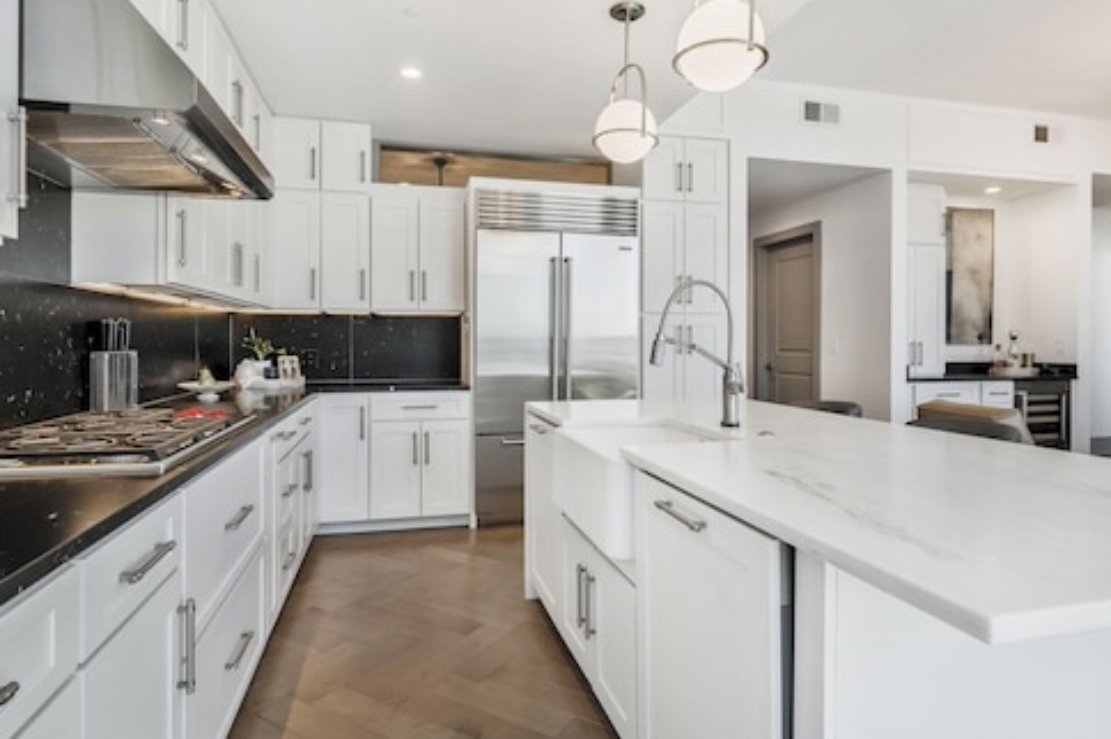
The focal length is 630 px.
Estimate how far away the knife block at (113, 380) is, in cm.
229.9
